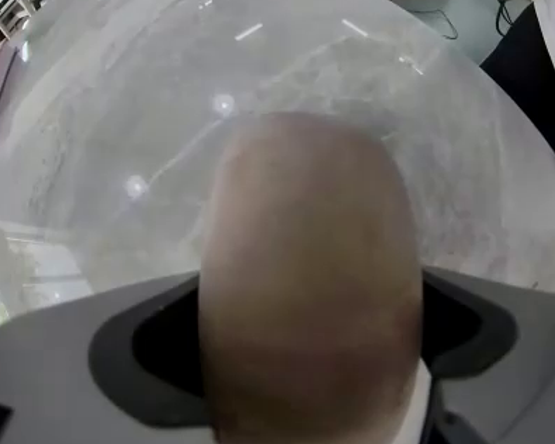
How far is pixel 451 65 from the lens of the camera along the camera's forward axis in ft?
0.346

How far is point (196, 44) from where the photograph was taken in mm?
129

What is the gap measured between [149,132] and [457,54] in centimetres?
25.5

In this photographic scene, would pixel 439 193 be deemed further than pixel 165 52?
No

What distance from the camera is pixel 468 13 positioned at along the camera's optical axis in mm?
697

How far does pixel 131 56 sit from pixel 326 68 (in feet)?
0.548

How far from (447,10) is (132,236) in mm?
2025

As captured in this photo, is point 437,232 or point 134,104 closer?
point 437,232

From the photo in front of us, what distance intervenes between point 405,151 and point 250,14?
170 mm

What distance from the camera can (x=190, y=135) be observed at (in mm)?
123

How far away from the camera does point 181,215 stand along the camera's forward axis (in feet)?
0.388

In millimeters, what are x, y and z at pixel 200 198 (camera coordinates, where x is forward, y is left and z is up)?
(117, 43, 12)

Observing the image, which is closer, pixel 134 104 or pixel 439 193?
pixel 439 193

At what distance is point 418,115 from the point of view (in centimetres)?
10.7

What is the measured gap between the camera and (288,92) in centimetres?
12.0

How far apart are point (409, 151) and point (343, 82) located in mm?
65

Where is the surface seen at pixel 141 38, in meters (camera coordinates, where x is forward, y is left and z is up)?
(0.134, 0.133, 0.153)

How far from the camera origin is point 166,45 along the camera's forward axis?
0.131 meters

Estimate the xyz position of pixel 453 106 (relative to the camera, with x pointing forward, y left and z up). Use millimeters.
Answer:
(105, -126, 78)

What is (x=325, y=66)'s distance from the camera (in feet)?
0.389

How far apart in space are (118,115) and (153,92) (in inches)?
1.26
